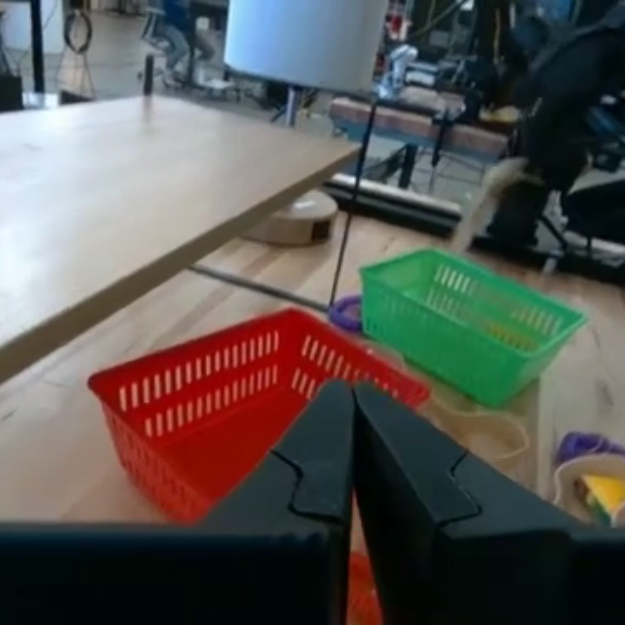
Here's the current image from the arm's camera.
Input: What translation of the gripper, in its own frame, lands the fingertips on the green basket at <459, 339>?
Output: Right 10.8 cm, then down 10.0 cm, then forward 28.4 cm.
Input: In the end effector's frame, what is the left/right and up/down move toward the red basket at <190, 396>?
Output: Left 7.2 cm, then down 10.0 cm.
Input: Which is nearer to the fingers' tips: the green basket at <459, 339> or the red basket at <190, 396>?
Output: The red basket.
